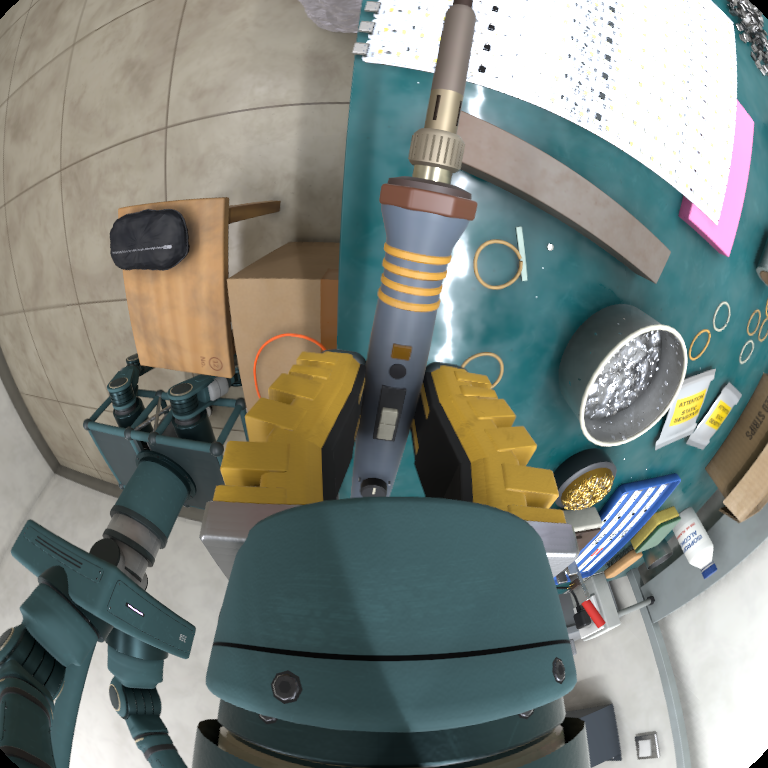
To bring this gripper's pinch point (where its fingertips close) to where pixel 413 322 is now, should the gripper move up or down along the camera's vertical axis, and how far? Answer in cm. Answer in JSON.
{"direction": "up", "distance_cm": 2.7}

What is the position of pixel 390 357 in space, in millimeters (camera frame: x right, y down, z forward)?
(2, -8, 101)

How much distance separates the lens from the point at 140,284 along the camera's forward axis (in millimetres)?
515

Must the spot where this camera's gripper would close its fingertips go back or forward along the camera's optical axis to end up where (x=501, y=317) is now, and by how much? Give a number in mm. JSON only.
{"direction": "forward", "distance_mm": 84}

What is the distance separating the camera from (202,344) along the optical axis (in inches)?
23.58

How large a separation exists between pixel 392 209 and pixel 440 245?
0.016 m

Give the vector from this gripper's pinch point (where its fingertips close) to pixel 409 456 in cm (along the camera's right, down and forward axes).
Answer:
(2.0, 5.5, 15.7)

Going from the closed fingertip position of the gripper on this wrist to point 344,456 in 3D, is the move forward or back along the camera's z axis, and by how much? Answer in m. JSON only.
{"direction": "back", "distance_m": 0.023}

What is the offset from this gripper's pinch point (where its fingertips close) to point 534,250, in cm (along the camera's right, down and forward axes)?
(9.4, -9.4, 5.8)

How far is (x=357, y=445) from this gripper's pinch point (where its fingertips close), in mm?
26

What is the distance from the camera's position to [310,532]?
0.042 meters

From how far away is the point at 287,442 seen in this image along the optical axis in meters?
0.074

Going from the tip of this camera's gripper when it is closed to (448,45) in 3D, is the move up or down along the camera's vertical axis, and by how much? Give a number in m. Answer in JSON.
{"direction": "up", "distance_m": 0.099}

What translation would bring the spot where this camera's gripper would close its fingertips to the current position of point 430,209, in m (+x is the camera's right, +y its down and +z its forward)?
(0.009, -0.053, -0.047)

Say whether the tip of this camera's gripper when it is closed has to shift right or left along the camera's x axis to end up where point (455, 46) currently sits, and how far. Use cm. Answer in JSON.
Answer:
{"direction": "right", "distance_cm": 1.7}

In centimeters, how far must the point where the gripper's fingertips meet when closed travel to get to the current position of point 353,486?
5.4

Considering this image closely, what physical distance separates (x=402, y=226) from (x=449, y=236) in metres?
0.013

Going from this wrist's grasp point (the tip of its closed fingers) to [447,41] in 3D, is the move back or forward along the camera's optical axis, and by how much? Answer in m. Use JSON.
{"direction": "back", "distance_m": 0.069}

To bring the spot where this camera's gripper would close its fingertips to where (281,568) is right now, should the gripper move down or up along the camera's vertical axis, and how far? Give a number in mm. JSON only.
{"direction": "down", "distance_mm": 17}

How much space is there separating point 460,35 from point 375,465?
15.4cm
